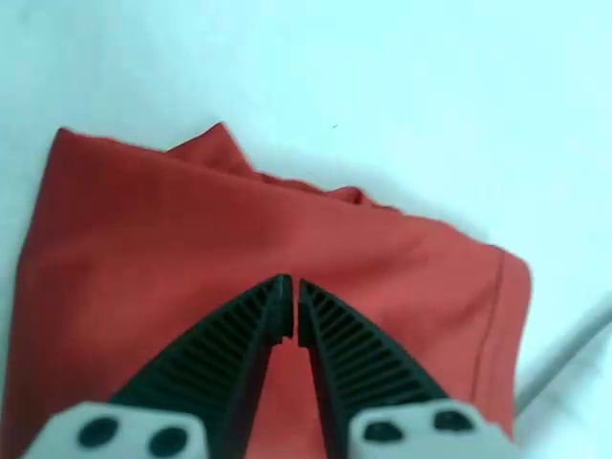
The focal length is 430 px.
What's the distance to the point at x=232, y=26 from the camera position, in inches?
6.5 inches.
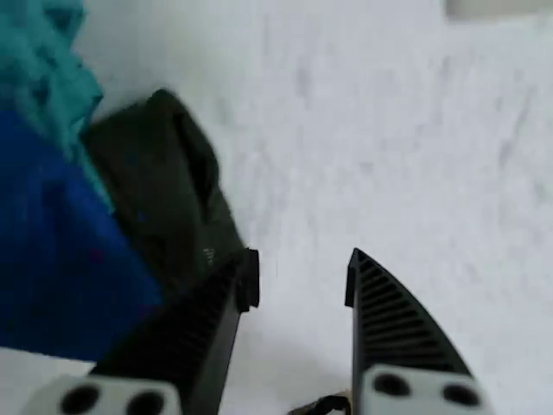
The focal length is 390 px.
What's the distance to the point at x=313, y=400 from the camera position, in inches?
10.5 inches.
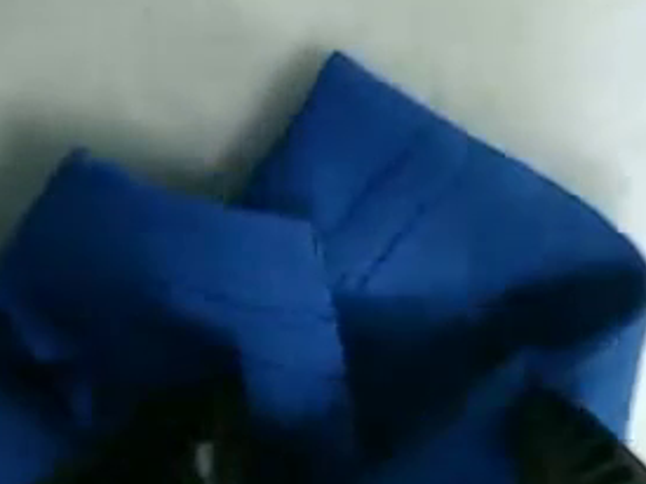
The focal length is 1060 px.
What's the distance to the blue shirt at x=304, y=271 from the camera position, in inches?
4.8 inches.
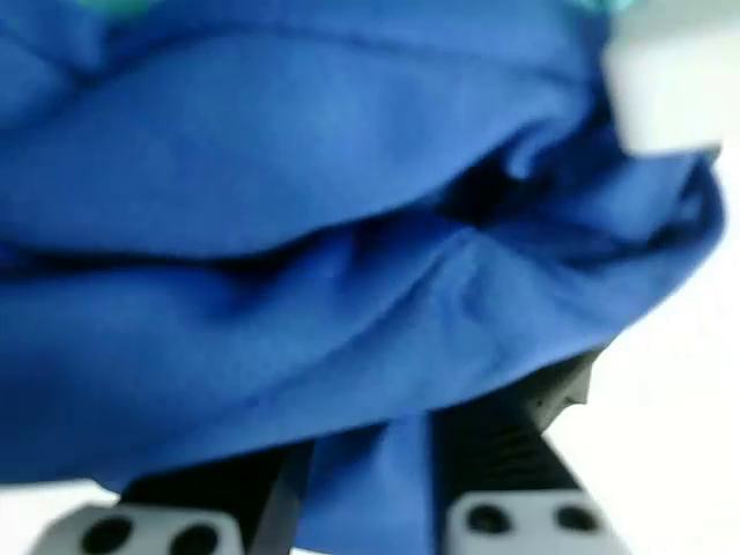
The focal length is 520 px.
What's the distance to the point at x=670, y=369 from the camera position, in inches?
5.7 inches.
